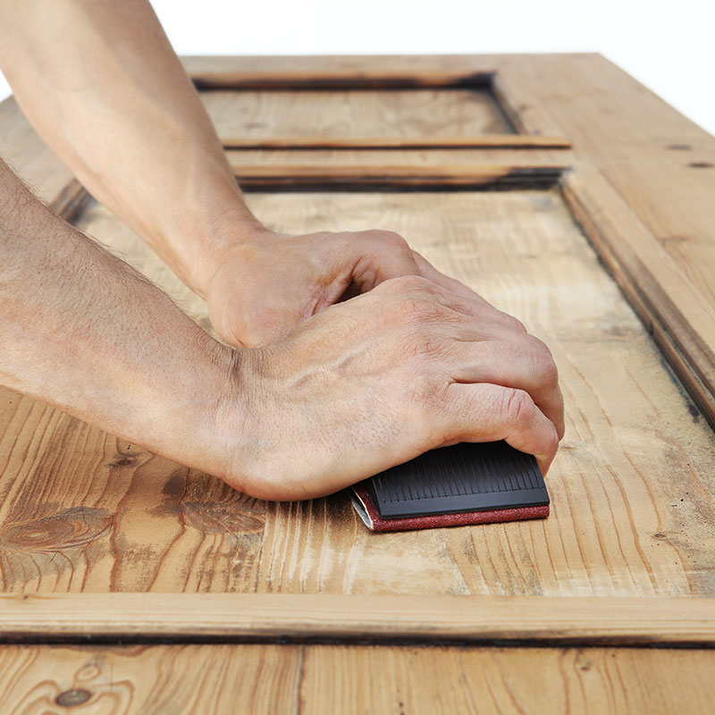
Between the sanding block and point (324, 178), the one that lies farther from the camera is point (324, 178).
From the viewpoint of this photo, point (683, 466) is 19 inches away.
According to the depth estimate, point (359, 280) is 22 inches from the camera.
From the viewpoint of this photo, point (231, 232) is 22 inches away.
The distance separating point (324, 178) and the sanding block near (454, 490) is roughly 11 inches.
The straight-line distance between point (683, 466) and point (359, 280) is 6 inches.
